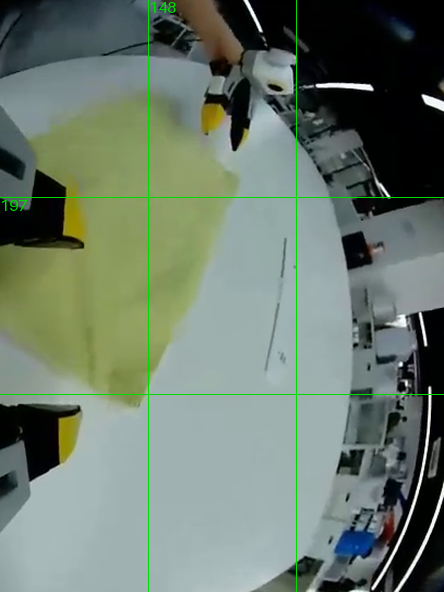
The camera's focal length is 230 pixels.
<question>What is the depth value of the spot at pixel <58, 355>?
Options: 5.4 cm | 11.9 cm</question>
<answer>11.9 cm</answer>
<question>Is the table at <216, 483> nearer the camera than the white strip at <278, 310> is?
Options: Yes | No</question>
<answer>Yes</answer>
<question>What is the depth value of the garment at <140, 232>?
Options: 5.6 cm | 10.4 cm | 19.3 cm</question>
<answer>19.3 cm</answer>
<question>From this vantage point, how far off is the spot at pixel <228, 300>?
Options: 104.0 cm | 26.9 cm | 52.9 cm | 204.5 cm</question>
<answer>26.9 cm</answer>
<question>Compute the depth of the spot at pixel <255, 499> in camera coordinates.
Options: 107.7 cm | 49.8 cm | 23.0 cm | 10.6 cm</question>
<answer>23.0 cm</answer>
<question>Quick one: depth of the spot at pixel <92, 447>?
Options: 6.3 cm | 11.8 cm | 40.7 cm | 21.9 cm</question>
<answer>11.8 cm</answer>
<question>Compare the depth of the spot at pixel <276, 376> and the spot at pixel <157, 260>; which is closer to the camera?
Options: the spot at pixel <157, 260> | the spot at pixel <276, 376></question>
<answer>the spot at pixel <157, 260></answer>
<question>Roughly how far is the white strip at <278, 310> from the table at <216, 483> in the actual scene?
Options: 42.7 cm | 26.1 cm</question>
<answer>26.1 cm</answer>
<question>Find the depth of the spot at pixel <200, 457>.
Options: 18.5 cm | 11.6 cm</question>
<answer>18.5 cm</answer>
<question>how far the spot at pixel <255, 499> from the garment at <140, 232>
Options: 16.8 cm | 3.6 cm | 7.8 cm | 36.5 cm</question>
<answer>36.5 cm</answer>
